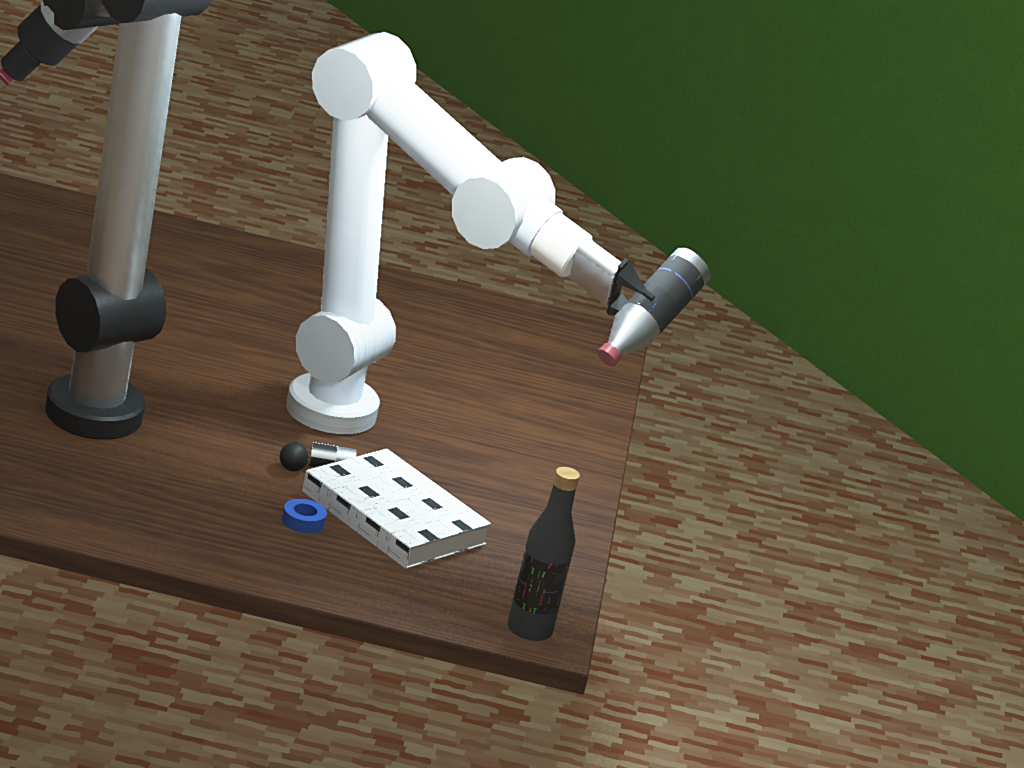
(1) I'd like the distance from the camera to the bottle near (545, 563). In feet, please. Reply in plain English.
Solution: 12.0 ft, roughly.
(2) How far apart, point to point, are the bottle near (545, 563) and the book near (396, 508), in feet? Reply in plain English.
Solution: Roughly 1.0 ft.
(3) Depth-wise, which is further back, the spot at (101, 72) or the ball near (294, 456)? Reply in plain English.
Solution: It would be the spot at (101, 72).
(4) Camera-to-book near (396, 508) range, in feet? Reply in plain English.
Solution: Looks like 12.7 ft.
